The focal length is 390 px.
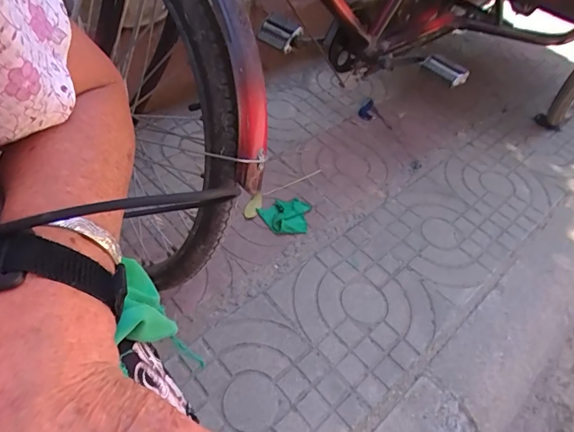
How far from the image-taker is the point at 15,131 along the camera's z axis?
224 mm

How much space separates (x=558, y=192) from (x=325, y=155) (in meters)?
0.651

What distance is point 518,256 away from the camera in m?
0.921

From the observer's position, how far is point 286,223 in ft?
2.827

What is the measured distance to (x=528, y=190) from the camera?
3.447 ft

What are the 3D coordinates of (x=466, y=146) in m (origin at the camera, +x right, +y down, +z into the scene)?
(0.519, -0.201, 1.132)

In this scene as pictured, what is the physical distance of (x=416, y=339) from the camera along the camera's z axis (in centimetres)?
75.9

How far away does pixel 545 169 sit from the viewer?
111.7 centimetres

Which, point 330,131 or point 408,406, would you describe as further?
point 330,131

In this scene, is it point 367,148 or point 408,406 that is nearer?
point 408,406

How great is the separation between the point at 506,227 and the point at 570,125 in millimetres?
559

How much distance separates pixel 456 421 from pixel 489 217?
0.505 metres

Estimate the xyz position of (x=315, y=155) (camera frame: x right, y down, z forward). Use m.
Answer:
(0.075, -0.158, 1.029)

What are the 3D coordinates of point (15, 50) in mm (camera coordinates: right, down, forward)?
(-132, -80, 191)

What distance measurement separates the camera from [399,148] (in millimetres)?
1103

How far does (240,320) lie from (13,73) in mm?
612

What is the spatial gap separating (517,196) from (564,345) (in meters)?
0.379

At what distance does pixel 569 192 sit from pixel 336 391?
0.891m

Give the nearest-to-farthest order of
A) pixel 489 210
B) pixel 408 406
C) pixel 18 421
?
pixel 18 421 → pixel 408 406 → pixel 489 210

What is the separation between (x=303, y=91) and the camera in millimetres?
1169

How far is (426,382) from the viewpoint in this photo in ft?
2.338

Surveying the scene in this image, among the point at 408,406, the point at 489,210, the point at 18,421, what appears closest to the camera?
the point at 18,421

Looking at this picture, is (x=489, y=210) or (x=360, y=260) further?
(x=489, y=210)
